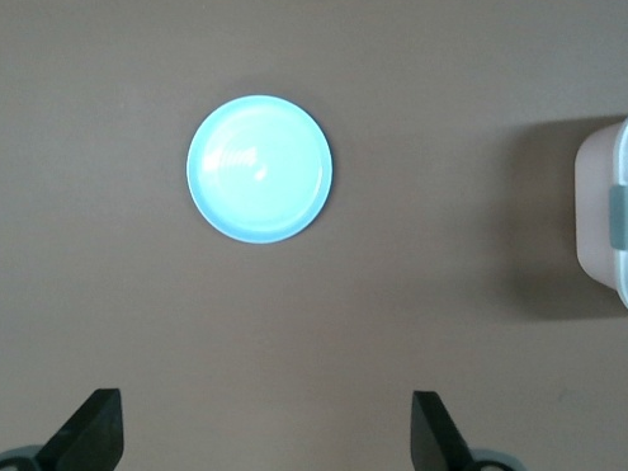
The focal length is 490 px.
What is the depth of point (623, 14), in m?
0.599
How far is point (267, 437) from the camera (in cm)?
67.9
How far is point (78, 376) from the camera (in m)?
0.683
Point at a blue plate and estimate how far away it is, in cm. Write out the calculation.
Position in the image: (260, 160)
Endpoints: (259, 95), (259, 243)
Apparent size = 243 - 95 = 148 px
Actual size: about 18.7 cm
Distance from the camera = focal length * actual size / apparent size = 490 * 18.7 / 148 = 61.9 cm
